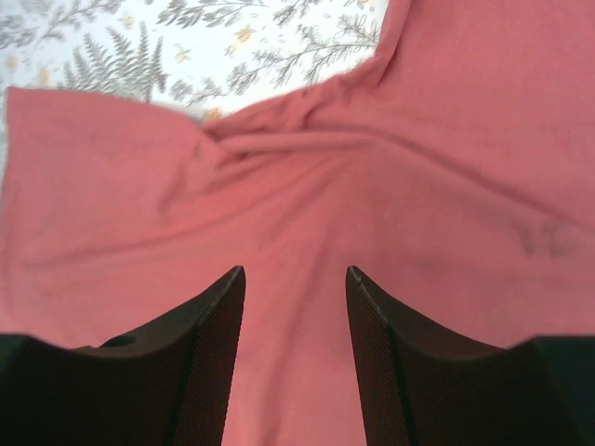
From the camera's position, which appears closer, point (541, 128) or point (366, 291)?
point (366, 291)

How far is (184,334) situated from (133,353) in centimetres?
1.9

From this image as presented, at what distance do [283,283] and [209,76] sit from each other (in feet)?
0.588

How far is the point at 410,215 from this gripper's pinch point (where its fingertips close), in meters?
0.121

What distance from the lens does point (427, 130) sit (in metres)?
0.235

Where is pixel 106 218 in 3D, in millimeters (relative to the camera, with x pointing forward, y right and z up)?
(347, -183, 8)

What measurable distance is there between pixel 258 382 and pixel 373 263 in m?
0.132

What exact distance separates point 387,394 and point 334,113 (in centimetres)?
21.4

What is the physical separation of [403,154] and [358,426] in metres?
0.191

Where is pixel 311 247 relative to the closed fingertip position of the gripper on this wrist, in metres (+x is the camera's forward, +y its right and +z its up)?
(0.118, 0.012, 0.004)

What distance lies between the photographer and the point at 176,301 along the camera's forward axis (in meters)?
0.316

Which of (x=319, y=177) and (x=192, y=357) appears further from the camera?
(x=319, y=177)

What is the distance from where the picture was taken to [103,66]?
0.346 metres

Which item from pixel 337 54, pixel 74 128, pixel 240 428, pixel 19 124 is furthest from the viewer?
pixel 19 124

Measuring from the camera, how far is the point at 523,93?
0.213 meters

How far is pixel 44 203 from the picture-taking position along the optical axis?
0.382 m

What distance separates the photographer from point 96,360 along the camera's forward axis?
1.68 inches

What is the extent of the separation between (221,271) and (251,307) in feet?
0.125

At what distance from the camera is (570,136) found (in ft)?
0.673

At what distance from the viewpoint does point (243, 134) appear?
0.287 m

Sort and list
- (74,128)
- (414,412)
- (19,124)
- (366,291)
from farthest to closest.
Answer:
(19,124)
(74,128)
(366,291)
(414,412)

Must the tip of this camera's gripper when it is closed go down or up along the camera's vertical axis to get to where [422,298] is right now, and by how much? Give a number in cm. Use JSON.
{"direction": "down", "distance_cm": 2.8}

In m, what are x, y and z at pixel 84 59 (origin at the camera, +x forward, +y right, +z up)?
(0.356, -0.211, 0.165)

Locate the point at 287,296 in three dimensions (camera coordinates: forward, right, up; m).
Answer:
(0.275, -0.008, -0.052)

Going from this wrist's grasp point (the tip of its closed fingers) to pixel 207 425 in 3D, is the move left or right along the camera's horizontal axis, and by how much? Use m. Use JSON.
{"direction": "left", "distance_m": 0.021}

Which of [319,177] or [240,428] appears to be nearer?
[319,177]

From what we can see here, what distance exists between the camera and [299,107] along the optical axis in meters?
0.269
